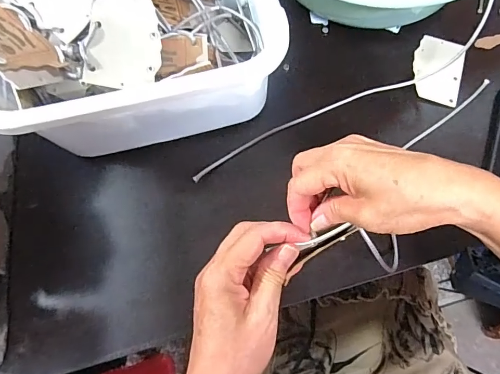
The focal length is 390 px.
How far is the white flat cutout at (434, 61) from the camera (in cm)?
45.0
